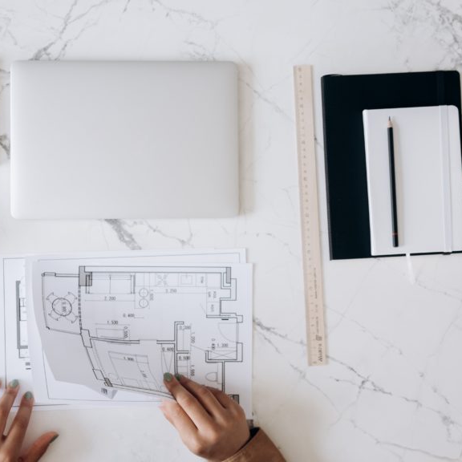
**Question:** Width across the white notepad, please.
**Answer:** around 0.127 m

**Question:** I'd like to know the width of the black pencil.
**Answer:** around 0.007 m

**Question:** longest dimension the silver laptop
**Answer:** around 0.299 m

**Question:** From the silver laptop near (123,139), how far is the white notepad near (415,180)?
**Answer:** around 0.396 m

